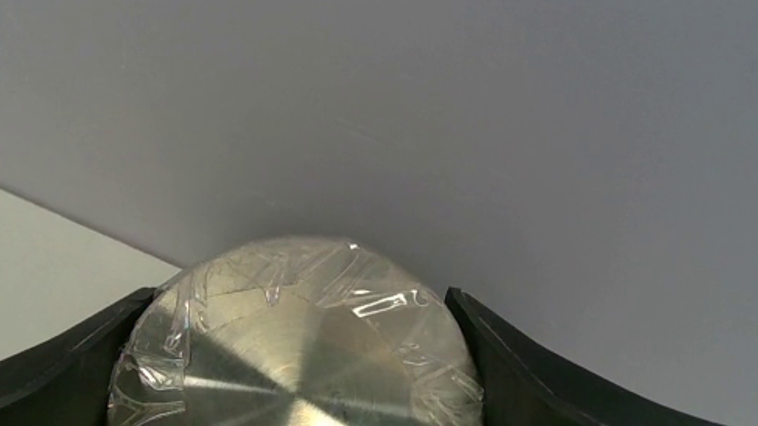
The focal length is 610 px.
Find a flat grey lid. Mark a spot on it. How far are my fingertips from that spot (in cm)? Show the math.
Where the fingertips would meet: at (303, 307), depth: about 14.9 cm
Flat grey lid: at (296, 419), depth: about 10.1 cm
Forward = object depth - fingertip depth = 10.1 - 14.9 = -4.8 cm
Right of the fingertips: about 0.1 cm
Down from the fingertips: about 1.3 cm
Straight-line distance = sqrt(forward^2 + right^2 + down^2) = sqrt((-4.8)^2 + 0.1^2 + 1.3^2) = 5.0 cm
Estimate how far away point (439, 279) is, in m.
0.26
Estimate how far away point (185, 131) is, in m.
0.27
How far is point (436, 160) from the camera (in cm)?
22.0
